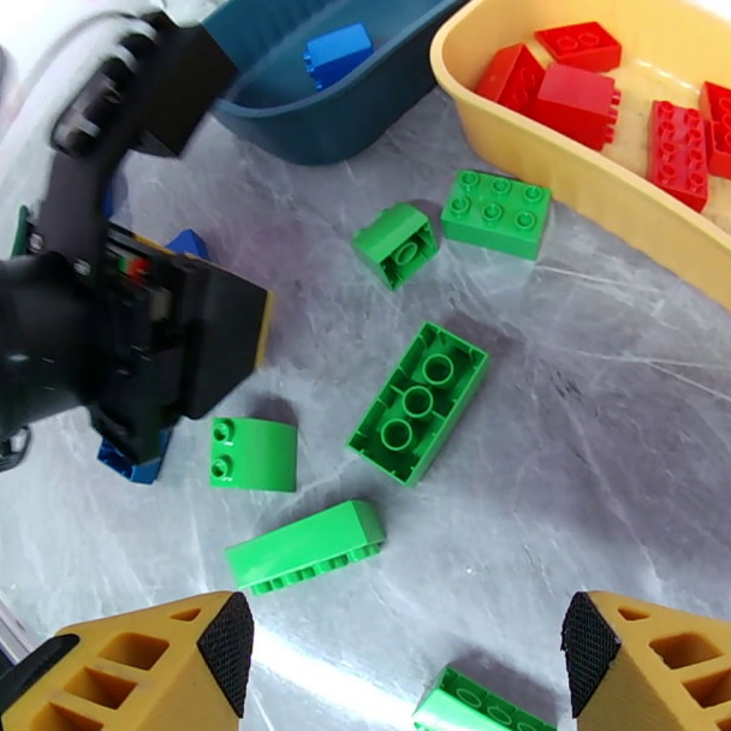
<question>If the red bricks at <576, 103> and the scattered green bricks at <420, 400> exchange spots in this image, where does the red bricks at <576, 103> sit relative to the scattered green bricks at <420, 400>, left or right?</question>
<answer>left</answer>
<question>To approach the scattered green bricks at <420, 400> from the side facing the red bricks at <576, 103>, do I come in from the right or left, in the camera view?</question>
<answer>right</answer>
